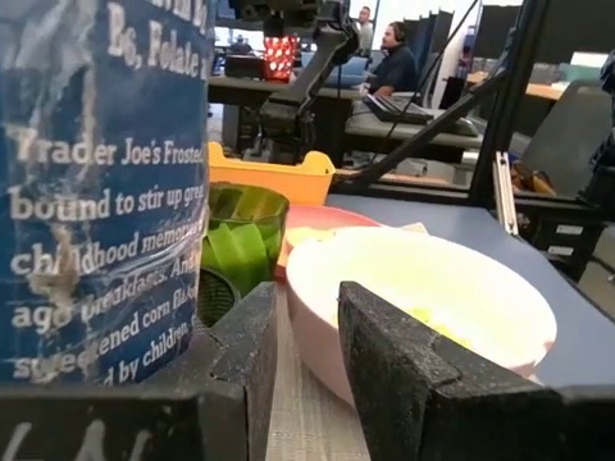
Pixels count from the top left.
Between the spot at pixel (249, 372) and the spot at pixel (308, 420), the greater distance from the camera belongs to the spot at pixel (308, 420).
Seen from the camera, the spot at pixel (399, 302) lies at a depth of 15.1 inches.
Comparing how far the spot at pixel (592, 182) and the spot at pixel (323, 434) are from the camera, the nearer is the spot at pixel (323, 434).
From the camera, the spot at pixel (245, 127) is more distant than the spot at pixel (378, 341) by 41.4 inches.
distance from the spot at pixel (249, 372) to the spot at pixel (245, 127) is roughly 44.2 inches
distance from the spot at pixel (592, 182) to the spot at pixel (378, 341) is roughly 35.4 inches
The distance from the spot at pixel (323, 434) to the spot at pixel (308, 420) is 0.5 inches.
